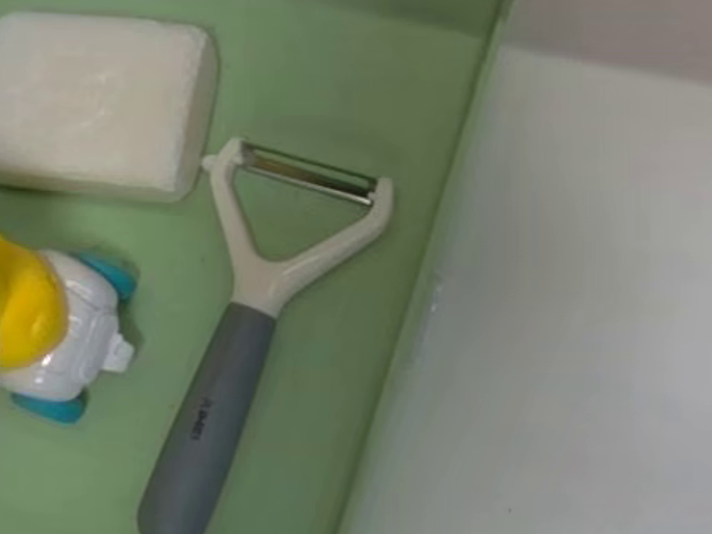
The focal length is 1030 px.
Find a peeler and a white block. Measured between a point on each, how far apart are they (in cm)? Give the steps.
Peeler: pixel (188, 482), depth ≈ 33.1 cm
White block: pixel (96, 84), depth ≈ 35.4 cm
Gap across the image ≈ 13.9 cm
Depth gap = 35.4 − 33.1 = 2.3 cm
Distance = √(gap across the image² + depth gap²) = √(13.9² + 2.3²) = 14.1 cm
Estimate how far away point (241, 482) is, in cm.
34.8
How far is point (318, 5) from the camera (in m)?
0.369
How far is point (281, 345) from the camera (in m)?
0.352
